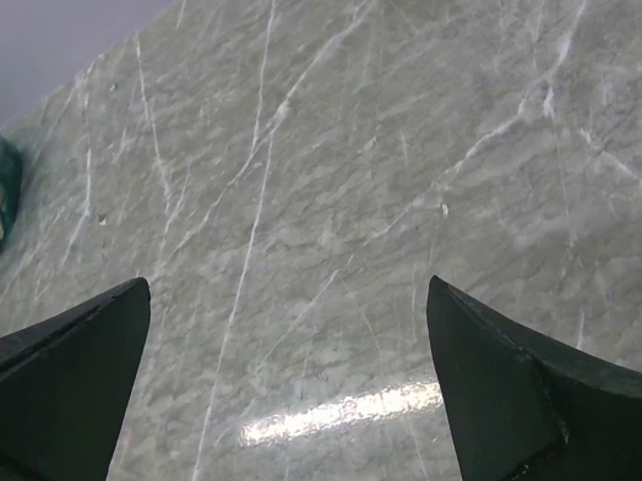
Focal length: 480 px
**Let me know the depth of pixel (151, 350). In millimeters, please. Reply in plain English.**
The depth of pixel (151, 350) is 400 mm.

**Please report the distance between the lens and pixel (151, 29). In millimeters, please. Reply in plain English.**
Pixel (151, 29) has a depth from the camera of 603 mm.

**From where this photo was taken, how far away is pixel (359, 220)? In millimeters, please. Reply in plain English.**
The picture puts pixel (359, 220) at a depth of 343 mm.

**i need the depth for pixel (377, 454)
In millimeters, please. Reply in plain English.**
The distance between the camera and pixel (377, 454) comes out to 280 mm.

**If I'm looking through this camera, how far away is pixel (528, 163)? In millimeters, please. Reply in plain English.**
The camera is separated from pixel (528, 163) by 297 mm.

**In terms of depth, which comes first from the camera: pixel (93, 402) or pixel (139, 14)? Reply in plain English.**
Weighing pixel (93, 402) against pixel (139, 14) for camera distance, the nearer is pixel (93, 402).

